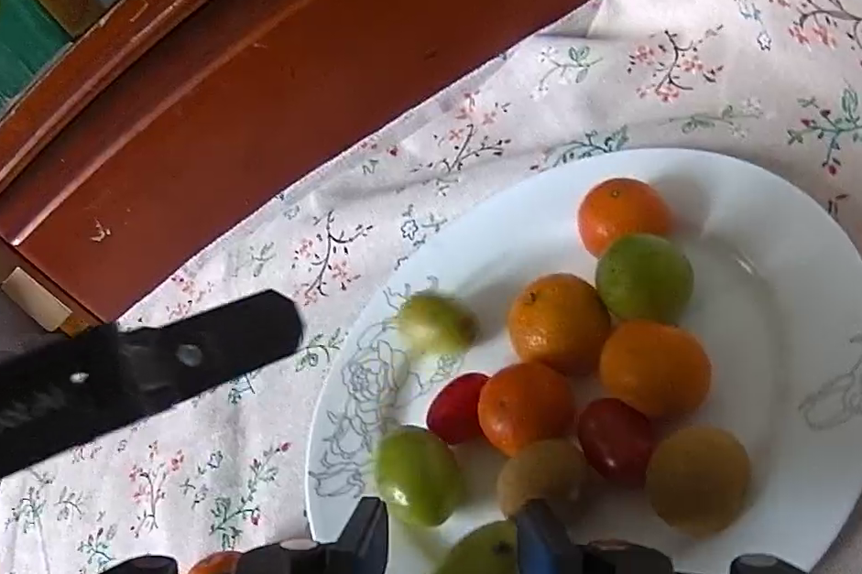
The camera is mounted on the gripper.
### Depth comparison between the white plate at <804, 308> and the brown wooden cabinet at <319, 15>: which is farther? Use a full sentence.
Comparing the white plate at <804, 308> with the brown wooden cabinet at <319, 15>, the object at greater depth is the brown wooden cabinet.

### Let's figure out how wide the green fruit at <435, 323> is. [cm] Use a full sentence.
A gripper closing on the green fruit at <435, 323> needs an opening of about 3.3 cm.

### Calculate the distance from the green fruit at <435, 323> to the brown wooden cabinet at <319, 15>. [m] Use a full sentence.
The vector from the green fruit at <435, 323> to the brown wooden cabinet at <319, 15> has a length of 0.187 m.

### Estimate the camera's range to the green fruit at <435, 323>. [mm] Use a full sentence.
Seen from the camera, the green fruit at <435, 323> lies at a depth of 255 mm.

